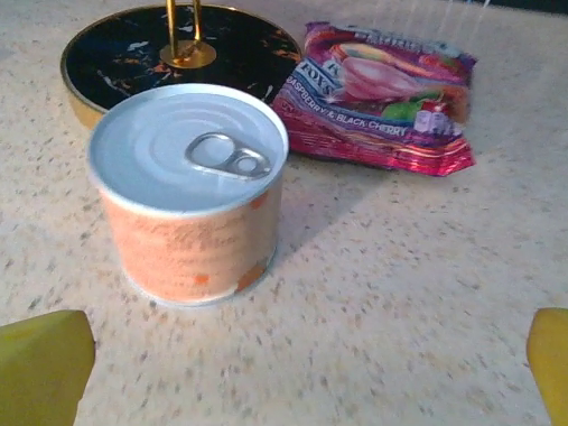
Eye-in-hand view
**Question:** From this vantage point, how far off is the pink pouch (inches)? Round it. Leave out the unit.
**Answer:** 10

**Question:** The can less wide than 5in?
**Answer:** yep

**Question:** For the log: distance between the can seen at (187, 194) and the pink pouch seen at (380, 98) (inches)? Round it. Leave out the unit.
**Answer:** 6

